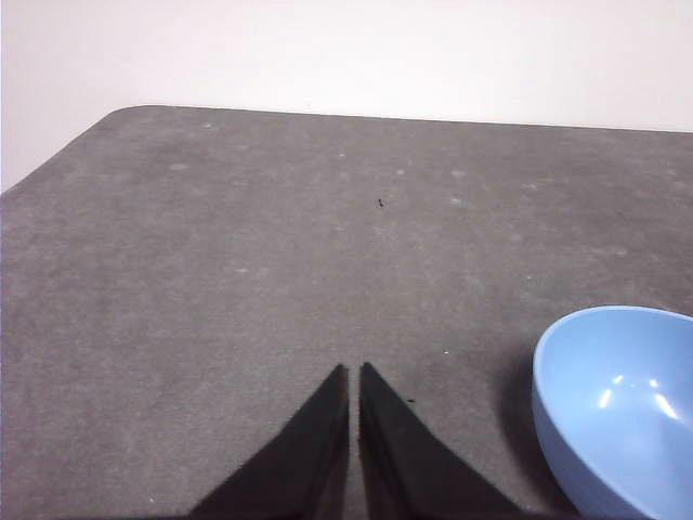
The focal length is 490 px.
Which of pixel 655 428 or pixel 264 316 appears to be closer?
pixel 655 428

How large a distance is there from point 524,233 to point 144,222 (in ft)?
1.088

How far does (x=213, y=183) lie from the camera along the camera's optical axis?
0.490m

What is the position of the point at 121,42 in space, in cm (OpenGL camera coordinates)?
(-29.9, 28.0, -63.4)

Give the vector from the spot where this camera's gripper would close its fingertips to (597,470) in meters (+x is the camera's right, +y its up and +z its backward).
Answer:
(0.085, -0.045, -0.053)

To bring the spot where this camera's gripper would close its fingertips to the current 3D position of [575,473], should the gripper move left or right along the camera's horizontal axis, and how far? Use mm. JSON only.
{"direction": "right", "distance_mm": 84}

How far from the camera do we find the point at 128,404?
258 mm

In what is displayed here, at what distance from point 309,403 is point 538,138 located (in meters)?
0.659

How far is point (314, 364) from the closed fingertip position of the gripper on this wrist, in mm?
171

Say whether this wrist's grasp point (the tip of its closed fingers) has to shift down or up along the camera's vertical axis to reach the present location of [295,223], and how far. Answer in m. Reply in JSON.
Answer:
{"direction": "up", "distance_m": 0.062}

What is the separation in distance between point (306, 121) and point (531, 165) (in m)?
0.299

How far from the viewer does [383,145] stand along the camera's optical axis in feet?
2.020

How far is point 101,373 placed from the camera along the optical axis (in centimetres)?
27.5

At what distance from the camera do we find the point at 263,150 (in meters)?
0.575

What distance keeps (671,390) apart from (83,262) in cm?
38.7

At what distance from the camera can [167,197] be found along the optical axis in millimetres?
456

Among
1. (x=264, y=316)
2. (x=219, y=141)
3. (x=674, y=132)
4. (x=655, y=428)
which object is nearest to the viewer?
(x=655, y=428)

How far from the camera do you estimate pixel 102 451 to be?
234 mm

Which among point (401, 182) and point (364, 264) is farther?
point (401, 182)

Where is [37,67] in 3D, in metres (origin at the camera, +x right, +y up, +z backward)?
(-0.414, 0.252, -0.642)

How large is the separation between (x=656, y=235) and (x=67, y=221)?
0.517 metres

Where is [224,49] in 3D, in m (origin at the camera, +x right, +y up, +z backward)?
(-0.170, 0.276, -0.646)

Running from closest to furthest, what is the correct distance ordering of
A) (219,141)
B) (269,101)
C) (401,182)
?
(401,182), (219,141), (269,101)

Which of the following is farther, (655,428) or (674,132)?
(674,132)

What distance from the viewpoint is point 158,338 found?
30.1cm

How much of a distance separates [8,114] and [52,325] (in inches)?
20.56

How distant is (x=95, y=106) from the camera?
2.214 ft
